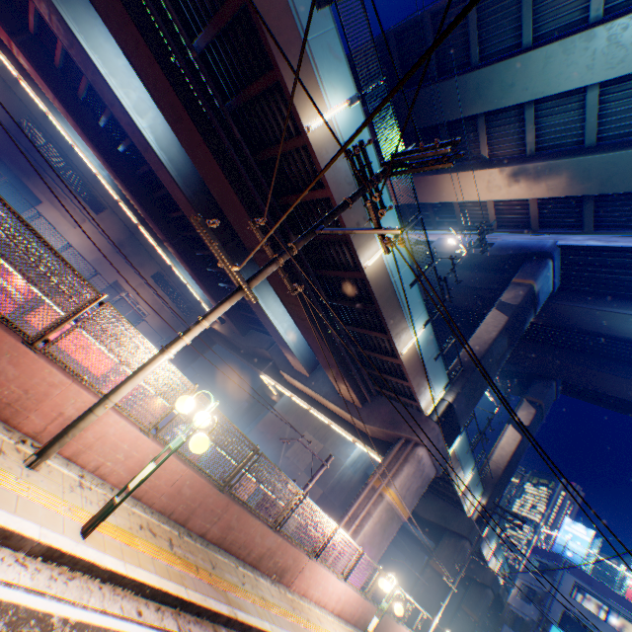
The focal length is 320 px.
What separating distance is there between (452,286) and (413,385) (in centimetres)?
1715

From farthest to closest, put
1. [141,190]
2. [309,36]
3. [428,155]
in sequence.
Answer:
[141,190], [309,36], [428,155]

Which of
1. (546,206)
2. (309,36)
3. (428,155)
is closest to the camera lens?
(428,155)

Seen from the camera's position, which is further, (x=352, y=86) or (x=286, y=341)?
(x=286, y=341)

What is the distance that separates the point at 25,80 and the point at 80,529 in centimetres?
3275

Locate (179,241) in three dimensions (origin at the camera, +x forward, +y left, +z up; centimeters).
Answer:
(2656, 1150, 627)

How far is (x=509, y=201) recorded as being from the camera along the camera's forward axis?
22094mm

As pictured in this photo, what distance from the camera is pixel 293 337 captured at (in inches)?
866

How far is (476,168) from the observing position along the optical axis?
68.4 feet

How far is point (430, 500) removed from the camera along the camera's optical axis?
1047 inches

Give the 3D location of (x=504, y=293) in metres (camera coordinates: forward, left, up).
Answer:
(22.14, -13.18, 1.56)

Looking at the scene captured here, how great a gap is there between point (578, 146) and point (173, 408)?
76.7ft

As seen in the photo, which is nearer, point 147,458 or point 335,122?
point 147,458

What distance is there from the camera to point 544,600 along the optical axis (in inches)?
1262

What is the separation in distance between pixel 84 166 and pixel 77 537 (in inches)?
1854

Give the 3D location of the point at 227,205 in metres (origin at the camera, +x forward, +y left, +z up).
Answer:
(13.26, 3.71, 4.62)

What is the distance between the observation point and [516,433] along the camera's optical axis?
28.2 metres

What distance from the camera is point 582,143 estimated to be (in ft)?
56.8

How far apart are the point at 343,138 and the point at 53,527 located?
1137 centimetres

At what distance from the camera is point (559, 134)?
17.7 meters

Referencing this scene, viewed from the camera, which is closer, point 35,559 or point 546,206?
point 35,559

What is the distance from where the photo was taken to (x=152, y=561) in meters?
5.13

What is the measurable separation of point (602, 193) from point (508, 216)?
245 inches
